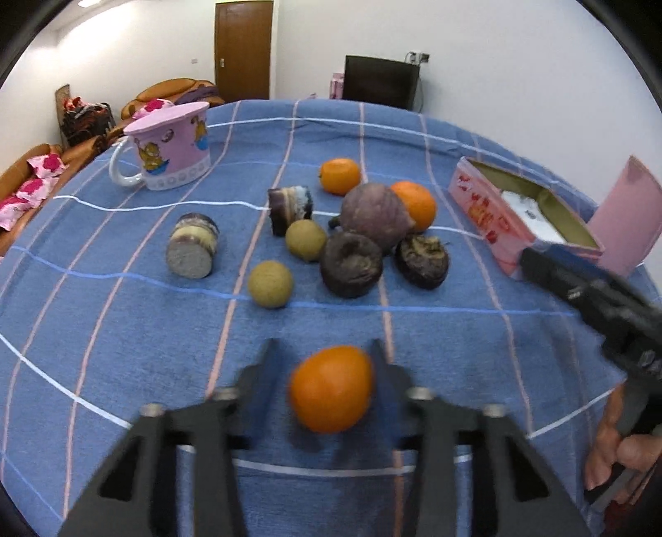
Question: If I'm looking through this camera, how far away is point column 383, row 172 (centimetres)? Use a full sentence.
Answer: Measured from the camera, point column 383, row 172 is 27.3 centimeters away.

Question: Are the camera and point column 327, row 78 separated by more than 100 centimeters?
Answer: Yes.

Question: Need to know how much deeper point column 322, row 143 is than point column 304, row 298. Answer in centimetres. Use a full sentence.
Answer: The additional distance from the camera to point column 322, row 143, beyond point column 304, row 298, is 13.9 centimeters.

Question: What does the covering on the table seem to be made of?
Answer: Woven fabric

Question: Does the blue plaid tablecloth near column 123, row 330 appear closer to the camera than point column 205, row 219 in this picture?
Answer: Yes.

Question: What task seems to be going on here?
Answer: A gripper is being positioned around a small orange fruit, apparently to pick it up.

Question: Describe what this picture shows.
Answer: Gripper jaws surround an orange fruit on a blue checked cloth, with more produce, a pink cup and an open pink box further back, and sofas, a door and a dark screen in the room behind.

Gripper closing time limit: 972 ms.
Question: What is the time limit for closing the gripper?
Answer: 972 ms

